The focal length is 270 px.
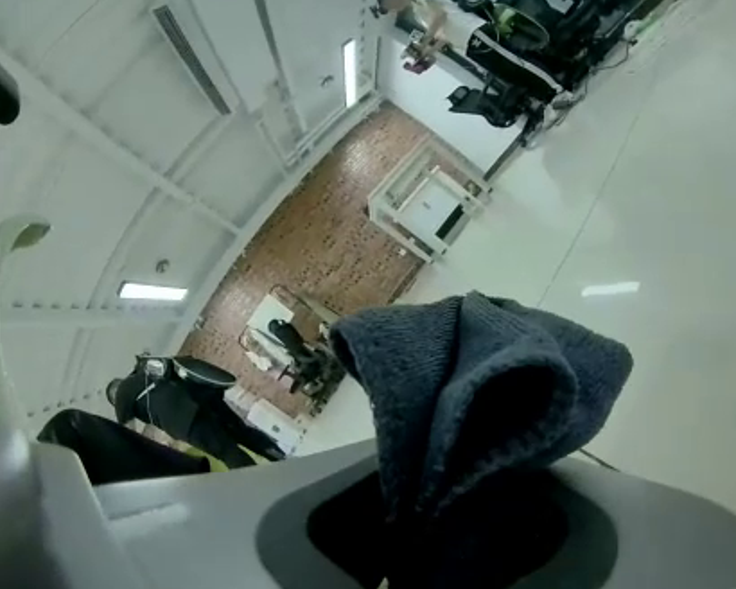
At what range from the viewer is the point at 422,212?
3.80 metres

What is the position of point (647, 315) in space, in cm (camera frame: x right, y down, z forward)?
(18.6, 1.3, 12.1)

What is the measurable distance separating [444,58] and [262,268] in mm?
4040

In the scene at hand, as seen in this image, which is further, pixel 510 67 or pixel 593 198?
pixel 510 67

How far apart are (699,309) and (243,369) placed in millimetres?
4925

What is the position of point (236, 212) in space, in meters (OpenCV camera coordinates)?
(-2.026, -1.214, 4.087)

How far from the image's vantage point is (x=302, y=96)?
11.087ft

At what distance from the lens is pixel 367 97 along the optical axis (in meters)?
4.32

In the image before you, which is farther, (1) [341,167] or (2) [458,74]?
(1) [341,167]

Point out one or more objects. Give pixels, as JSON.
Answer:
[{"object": "cloth", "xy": [473, 392]}]

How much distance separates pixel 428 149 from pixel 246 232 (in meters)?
3.29

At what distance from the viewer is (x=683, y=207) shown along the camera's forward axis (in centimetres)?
12.5

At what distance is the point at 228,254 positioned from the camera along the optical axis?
4.33m

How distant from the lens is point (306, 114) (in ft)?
12.15

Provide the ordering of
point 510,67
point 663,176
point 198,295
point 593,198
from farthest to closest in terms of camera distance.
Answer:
point 198,295 → point 510,67 → point 593,198 → point 663,176

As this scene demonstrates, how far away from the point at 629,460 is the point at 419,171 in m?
2.50

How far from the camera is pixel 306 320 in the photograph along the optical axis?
4.15 meters

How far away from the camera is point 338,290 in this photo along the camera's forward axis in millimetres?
4306
